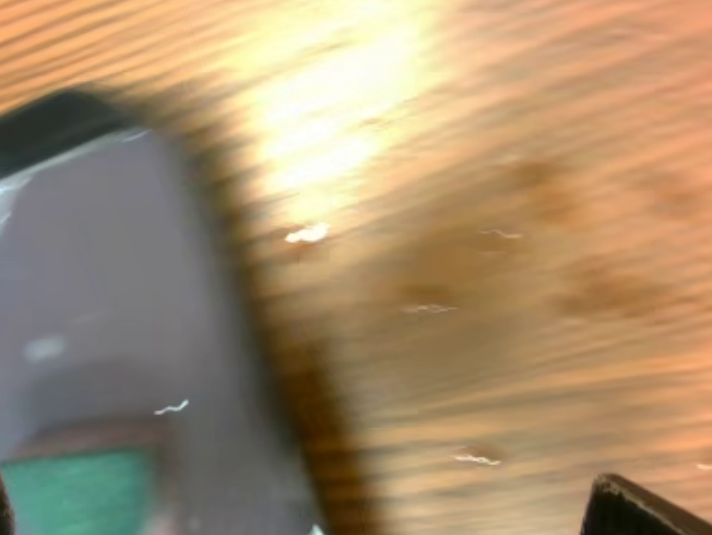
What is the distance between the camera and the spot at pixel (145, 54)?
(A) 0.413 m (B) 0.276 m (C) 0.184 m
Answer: (C)
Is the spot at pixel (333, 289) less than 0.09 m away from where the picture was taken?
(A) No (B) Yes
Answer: (A)
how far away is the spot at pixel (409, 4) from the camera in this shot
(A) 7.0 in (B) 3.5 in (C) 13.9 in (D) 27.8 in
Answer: (A)
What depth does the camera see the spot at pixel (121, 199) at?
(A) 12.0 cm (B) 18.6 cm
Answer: (B)
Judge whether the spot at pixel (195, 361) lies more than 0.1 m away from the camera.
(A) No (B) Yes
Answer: (B)
